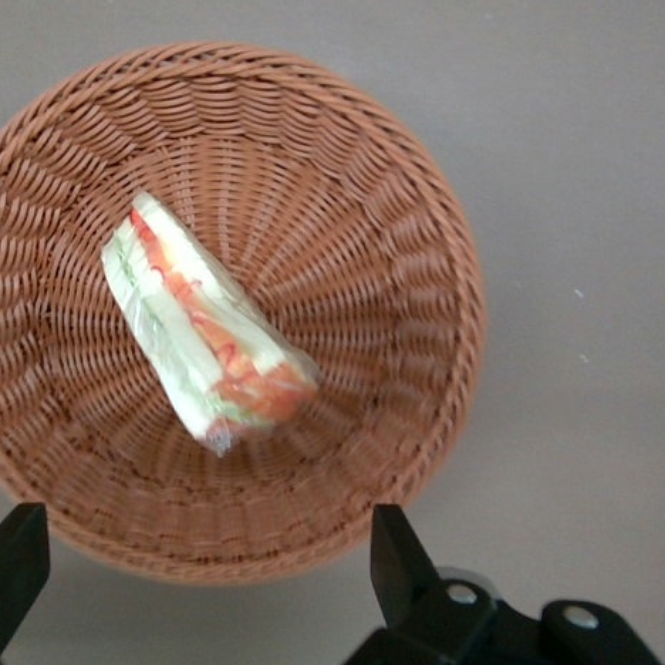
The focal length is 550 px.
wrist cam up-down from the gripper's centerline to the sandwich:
4.5 centimetres up
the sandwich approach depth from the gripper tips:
8.3 centimetres
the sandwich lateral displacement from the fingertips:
0.9 centimetres to the left
